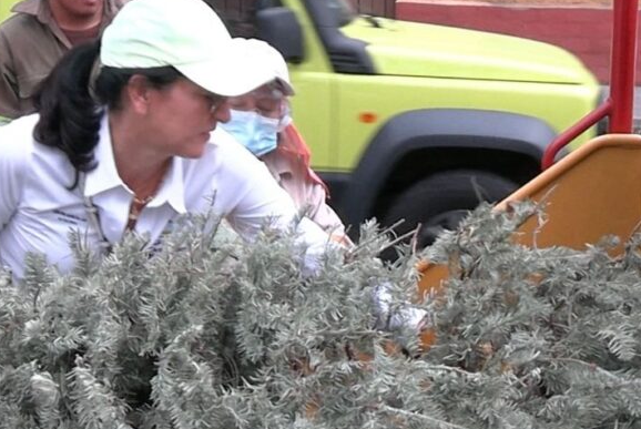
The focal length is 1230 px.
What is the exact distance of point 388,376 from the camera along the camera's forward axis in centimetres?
198

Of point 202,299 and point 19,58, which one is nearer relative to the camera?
point 202,299

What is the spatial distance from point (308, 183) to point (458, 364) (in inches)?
62.8

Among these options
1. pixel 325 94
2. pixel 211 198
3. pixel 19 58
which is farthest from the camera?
pixel 325 94

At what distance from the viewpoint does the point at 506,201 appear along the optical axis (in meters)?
3.42

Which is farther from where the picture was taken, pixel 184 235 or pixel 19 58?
pixel 19 58

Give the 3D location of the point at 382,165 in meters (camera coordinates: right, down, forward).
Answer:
(0.29, -0.23, 5.72)

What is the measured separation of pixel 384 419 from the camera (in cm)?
193

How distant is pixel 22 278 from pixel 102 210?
367 mm

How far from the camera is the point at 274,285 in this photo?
6.96 ft

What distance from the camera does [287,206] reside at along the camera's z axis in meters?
2.66

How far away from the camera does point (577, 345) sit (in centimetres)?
233

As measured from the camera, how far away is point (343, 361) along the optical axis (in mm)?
1998

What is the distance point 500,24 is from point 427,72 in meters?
6.64

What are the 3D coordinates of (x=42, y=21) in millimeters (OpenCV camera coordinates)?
(-950, -659, 4241)

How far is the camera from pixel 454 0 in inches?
483

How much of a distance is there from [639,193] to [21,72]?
80.6 inches

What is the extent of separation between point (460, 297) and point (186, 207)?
1.97 ft

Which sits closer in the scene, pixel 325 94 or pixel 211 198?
pixel 211 198

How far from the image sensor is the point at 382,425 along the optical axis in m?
1.91

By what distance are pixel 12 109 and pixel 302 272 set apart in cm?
226

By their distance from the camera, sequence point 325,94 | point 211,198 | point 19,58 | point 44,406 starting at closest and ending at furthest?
point 44,406, point 211,198, point 19,58, point 325,94

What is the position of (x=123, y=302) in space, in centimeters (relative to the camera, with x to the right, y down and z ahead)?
(-32, 14, 203)
